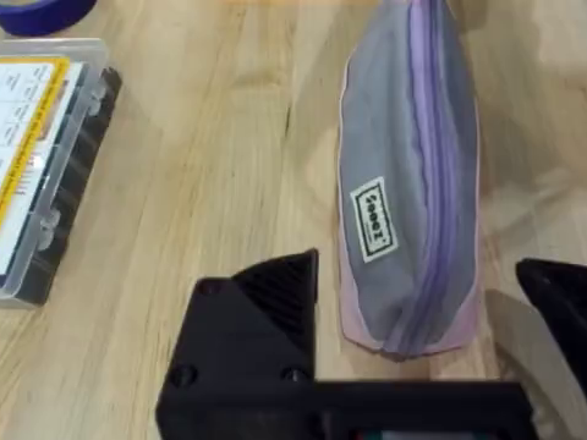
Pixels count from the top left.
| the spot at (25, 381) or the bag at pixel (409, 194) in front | the bag at pixel (409, 194) |
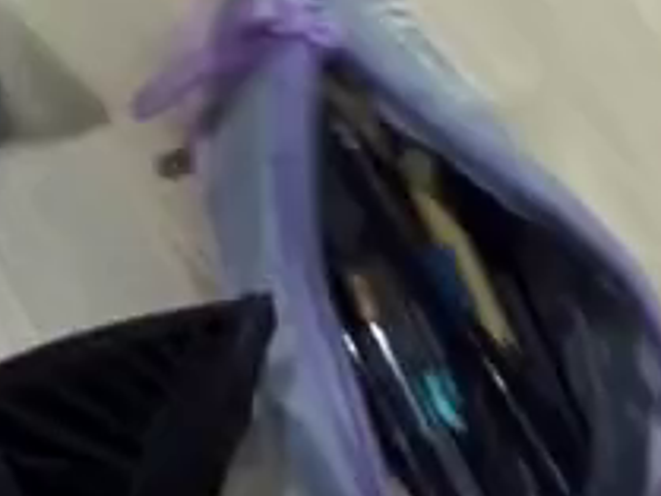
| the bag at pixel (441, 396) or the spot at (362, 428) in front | the spot at (362, 428) |
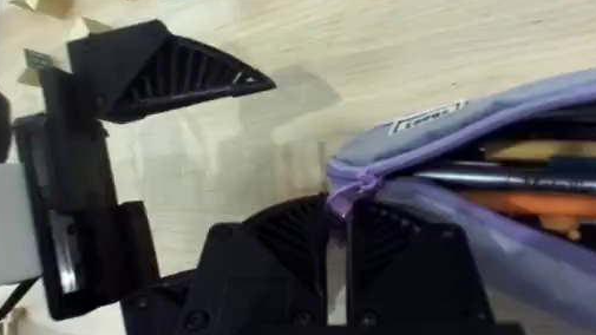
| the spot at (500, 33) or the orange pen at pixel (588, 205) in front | the orange pen at pixel (588, 205) |
